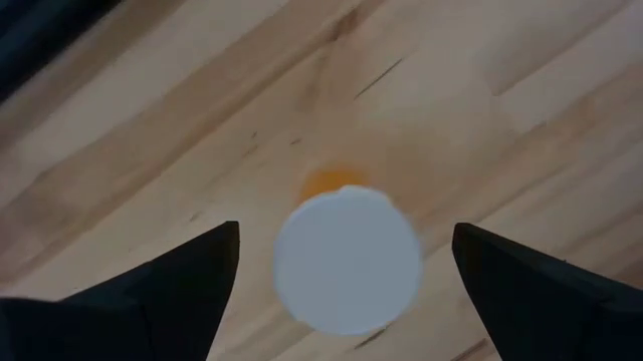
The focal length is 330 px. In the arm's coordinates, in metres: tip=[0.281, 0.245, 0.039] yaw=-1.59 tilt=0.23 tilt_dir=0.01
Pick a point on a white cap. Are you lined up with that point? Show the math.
White cap: at (347, 247)
Going straight down, the gripper lands at: (353, 240)
Offset right in the picture ≈ -0.003 m
Offset up in the picture ≈ 0.003 m
Picture right, in the arm's axes = (cos(yaw), sin(yaw)) = (cos(-1.59), sin(-1.59)) = (-0.019, -1.000)
Picture up, in the arm's axes = (-sin(yaw), cos(yaw)) = (1.000, -0.019)
Move = offset right × picture right + offset up × picture up = -0.003 × (-0.019, -1.000) + 0.003 × (1.000, -0.019) = (0.003, 0.003) m
New position = tip + move = (0.281, 0.245) + (0.003, 0.003) = (0.284, 0.248) m
Distance to move = √(0.003² + 0.003²) = 0.004 m
Lined up (within 0.02 m)? 0.004 < 0.02, so yes
